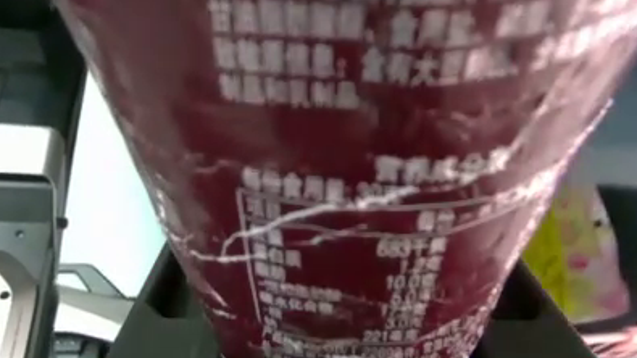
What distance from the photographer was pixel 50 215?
392 mm

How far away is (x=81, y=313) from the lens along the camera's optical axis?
0.757m

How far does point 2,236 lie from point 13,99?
0.115 metres

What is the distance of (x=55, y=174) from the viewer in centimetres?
39.3

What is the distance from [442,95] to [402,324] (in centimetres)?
3.3

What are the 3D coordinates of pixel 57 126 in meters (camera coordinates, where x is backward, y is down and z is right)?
(-0.415, -0.042, -0.211)

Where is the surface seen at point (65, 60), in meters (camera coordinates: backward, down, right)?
(-0.445, -0.103, -0.220)

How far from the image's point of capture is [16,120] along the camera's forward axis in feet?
1.336

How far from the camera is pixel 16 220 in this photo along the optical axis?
0.386 m

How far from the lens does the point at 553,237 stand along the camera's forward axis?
1.619 feet

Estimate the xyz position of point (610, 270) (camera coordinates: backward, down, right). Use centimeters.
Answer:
(-46.0, 7.6, 24.1)

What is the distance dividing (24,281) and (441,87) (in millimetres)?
390

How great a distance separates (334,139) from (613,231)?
20.18 inches

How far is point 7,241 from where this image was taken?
1.238ft

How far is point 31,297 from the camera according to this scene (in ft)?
1.162

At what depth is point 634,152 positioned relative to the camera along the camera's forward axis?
25.5 centimetres
